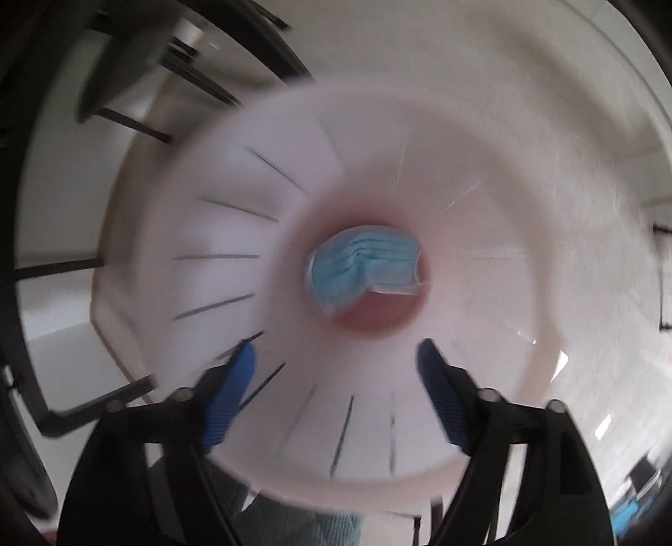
- point <371, 466> depth (from camera) (cm): 14.0
- closer to viewer point <166, 108> vs point <532, 380>: point <532, 380>
- point <191, 112> range from camera (cm): 58.0
- more remote of point <509, 210> and point <190, 345>: point <190, 345>
- distance from point <371, 466> to point <532, 380> (cm): 12.0
- distance camera to point <499, 370> (cm): 14.5
